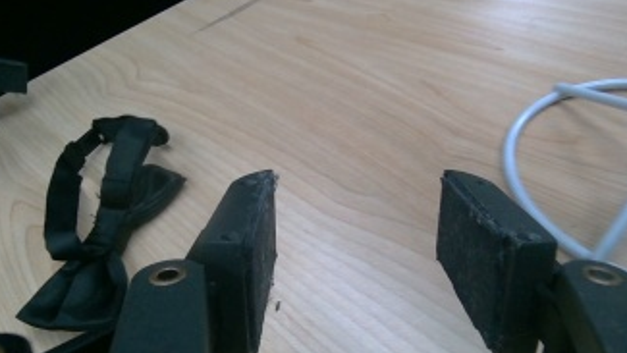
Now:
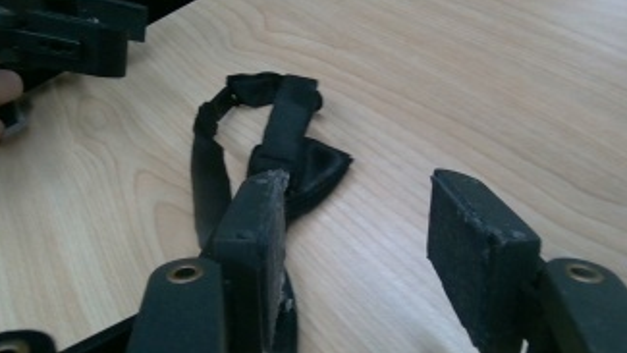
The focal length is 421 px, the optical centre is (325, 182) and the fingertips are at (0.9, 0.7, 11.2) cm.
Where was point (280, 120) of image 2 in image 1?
[120, 153]
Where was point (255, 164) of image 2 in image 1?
[102, 187]
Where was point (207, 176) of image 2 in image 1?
[64, 200]
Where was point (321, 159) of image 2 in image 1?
[160, 180]
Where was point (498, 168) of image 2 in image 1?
[291, 177]
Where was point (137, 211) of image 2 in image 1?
[11, 234]
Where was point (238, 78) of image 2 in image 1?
[102, 121]
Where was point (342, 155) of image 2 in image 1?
[176, 176]
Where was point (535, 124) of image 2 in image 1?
[323, 143]
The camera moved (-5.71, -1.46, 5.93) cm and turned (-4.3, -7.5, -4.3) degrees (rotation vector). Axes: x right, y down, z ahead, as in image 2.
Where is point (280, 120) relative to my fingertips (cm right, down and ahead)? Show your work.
Match in image 1: (120, 153)
Lens distortion: small
With the camera's turn undone = (120, 153) rotated by (4.3, 7.5, 4.3) degrees = (187, 111)
Parallax in x = 187 - 280 = -93 px
Pixels from centre = 187 - 325 = -138 px
Depth = (focal length × move right - pixels from centre × move ahead) / parallax = (421 × (-5.71) - (-138) × 5.93) / (-93) = (-2403.91 - (-818.34)) / (-93) = -1585.57 / (-93) = 17.0 cm
Right of the camera = (x - centre x) × depth / focal length = (280 - 325) × 17.0 / 421 = -1.8 cm
Down from the camera = (y - centre y) × depth / focal length = (120 - 182) × 17.0 / 421 = -2.5 cm
Offset = (right, down, depth) - fingertips = (-1.8, -2.5, 17.0) - (0.9, 0.7, 11.2) = (-2.7, -3.2, 5.8) cm
Would the fingertips close on that exact spot? no
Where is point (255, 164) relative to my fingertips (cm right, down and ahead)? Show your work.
Match in image 1: (102, 187)
Lens distortion: small
With the camera's turn undone = (102, 187) rotated by (4.3, 7.5, 4.3) degrees = (169, 142)
Parallax in x = 169 - 255 = -86 px
Pixels from centre = 169 - 325 = -156 px
Depth = (focal length × move right - pixels from centre × move ahead) / parallax = (421 × (-5.71) - (-156) × 5.93) / (-86) = (-2403.91 - (-925.08)) / (-86) = -1478.83 / (-86) = 17.2 cm
Right of the camera = (x - centre x) × depth / focal length = (255 - 325) × 17.2 / 421 = -2.9 cm
Down from the camera = (y - centre y) × depth / focal length = (164 - 182) × 17.2 / 421 = -0.7 cm
Offset = (right, down, depth) - fingertips = (-2.9, -0.7, 17.2) - (0.9, 0.7, 11.2) = (-3.8, -1.4, 6.0) cm
Would the fingertips close on that exact spot? no
